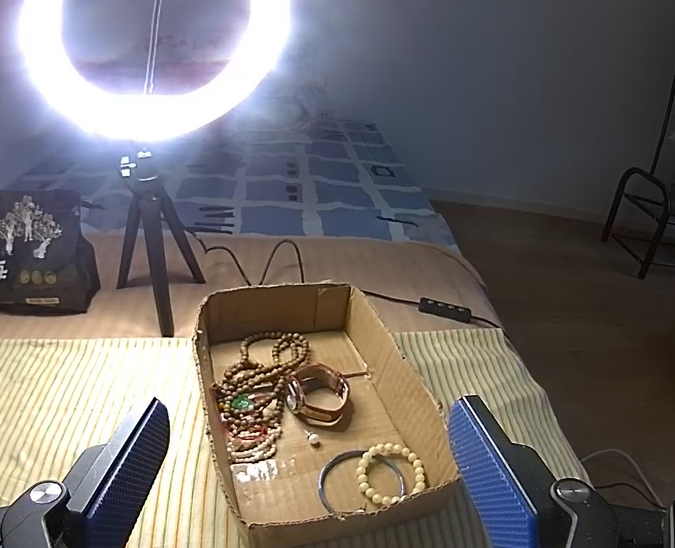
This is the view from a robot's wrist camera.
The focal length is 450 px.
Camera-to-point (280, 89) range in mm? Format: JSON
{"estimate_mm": 1140}
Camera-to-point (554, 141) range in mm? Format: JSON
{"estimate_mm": 1767}
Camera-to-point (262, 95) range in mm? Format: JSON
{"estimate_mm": 1141}
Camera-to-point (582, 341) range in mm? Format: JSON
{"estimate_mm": 1130}
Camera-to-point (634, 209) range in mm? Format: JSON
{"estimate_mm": 1807}
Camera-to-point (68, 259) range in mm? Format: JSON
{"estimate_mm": 450}
